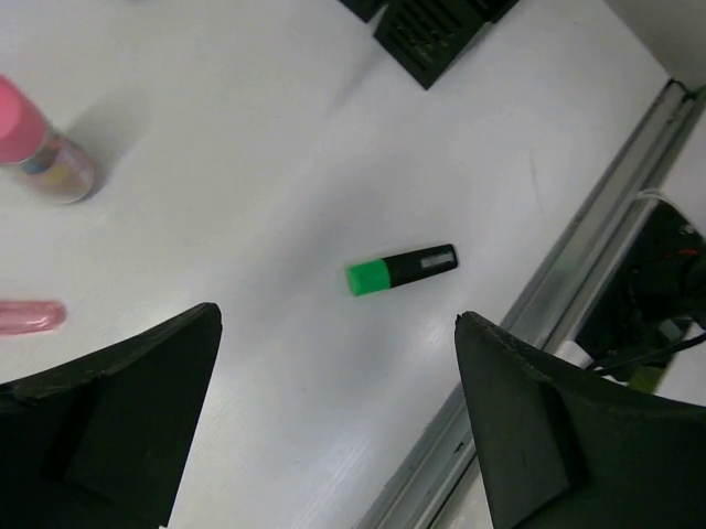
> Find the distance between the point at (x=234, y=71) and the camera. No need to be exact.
Roughly 37 cm.
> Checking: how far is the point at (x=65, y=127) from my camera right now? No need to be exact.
It's roughly 33 cm from the lens.
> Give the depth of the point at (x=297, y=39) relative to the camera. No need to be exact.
Around 39 cm.
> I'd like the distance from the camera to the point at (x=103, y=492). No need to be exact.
It's about 8 cm away.
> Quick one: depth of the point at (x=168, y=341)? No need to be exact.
11 cm.
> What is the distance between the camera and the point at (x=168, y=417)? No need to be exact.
That's 11 cm.
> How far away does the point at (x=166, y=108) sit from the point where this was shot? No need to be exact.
I'd say 35 cm.
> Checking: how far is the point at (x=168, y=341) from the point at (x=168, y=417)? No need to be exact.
I'd say 2 cm.
